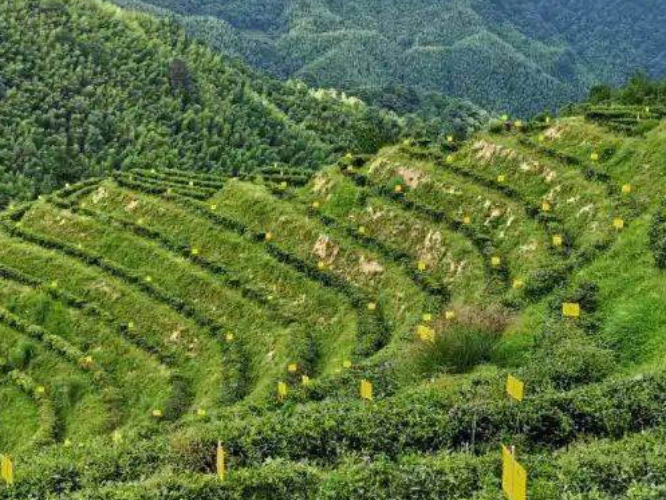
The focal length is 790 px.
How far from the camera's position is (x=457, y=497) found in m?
7.94

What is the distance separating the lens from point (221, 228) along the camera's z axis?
132 ft

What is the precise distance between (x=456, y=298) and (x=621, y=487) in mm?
19190

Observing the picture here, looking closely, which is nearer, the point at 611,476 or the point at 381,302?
the point at 611,476

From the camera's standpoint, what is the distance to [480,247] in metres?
28.5

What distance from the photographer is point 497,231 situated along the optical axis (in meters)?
29.1

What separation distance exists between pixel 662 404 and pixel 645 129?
20757mm

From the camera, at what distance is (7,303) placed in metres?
41.1

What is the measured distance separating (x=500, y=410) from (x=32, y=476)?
7.07m

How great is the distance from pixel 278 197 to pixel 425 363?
22827mm

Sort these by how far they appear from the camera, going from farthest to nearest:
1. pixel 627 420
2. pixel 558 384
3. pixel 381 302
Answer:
1. pixel 381 302
2. pixel 558 384
3. pixel 627 420

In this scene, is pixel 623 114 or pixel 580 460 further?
pixel 623 114

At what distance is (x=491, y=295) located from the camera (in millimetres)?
25140

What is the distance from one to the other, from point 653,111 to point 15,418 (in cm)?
3009

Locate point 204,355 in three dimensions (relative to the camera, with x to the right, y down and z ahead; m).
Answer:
(-5.42, 4.40, 33.19)

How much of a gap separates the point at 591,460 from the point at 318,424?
14.6ft

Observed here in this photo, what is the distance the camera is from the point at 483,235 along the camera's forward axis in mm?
29134

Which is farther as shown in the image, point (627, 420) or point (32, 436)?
point (32, 436)

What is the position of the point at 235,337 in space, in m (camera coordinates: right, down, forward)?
(-4.13, 3.62, 33.24)

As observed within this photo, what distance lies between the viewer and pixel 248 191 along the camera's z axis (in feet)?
139

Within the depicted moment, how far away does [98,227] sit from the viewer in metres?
45.4

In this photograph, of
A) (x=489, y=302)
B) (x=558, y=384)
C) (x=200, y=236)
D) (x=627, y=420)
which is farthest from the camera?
(x=200, y=236)

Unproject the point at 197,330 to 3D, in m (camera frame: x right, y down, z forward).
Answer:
(-5.99, 3.51, 34.84)
